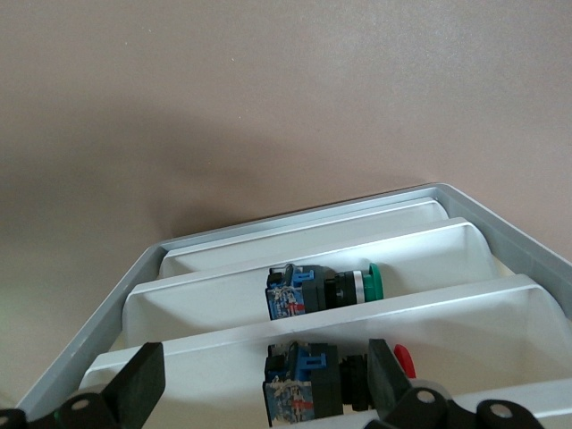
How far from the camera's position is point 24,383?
42.1 centimetres

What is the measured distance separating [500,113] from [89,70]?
34.4 cm

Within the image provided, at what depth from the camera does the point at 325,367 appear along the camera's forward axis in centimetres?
17.0

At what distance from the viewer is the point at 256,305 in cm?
25.0

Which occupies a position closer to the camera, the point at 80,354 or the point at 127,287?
the point at 80,354

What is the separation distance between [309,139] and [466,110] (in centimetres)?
13.4

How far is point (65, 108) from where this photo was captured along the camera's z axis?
0.969 feet

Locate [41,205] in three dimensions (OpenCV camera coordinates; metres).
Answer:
(-0.238, -0.013, 0.331)

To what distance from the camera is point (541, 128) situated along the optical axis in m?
0.292

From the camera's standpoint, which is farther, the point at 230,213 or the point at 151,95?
the point at 230,213

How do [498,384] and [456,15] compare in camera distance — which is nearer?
[498,384]

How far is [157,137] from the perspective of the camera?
303mm

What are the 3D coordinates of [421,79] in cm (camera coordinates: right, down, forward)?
(10.8, -11.3, 28.0)

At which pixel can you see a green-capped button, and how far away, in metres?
(323, 290), 0.221 metres

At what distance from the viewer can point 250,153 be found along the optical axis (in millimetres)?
307

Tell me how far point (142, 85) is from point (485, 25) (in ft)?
0.909

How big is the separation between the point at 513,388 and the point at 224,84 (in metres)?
0.272

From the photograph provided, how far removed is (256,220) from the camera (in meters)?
0.332
